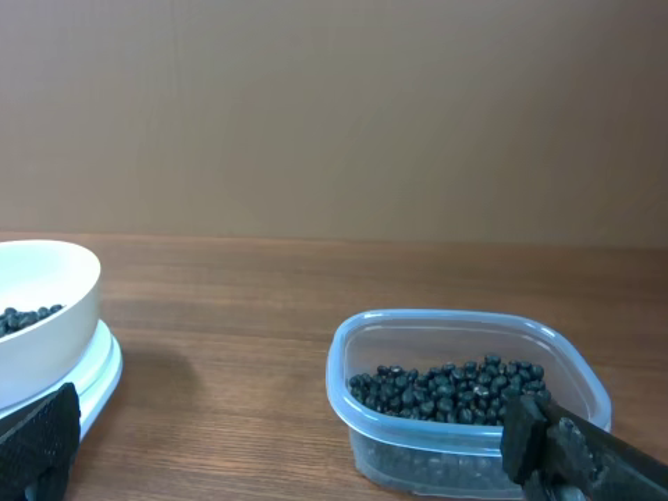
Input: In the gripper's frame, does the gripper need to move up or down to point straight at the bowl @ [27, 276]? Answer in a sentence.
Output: In the gripper frame, pointing straight at the bowl @ [27, 276] requires the gripper to move down.
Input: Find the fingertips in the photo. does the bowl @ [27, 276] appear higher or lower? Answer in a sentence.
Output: The bowl @ [27, 276] is higher in the photo.
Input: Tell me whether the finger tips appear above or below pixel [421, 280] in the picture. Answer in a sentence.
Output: The finger tips appear below pixel [421, 280] in the picture.
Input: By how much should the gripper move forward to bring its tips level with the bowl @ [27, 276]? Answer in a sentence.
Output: The approach-axis offset between the TCP and the bowl @ [27, 276] is 0.271 m.
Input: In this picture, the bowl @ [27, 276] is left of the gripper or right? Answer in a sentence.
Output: Compared with the jaws, the bowl @ [27, 276] is off to the left.
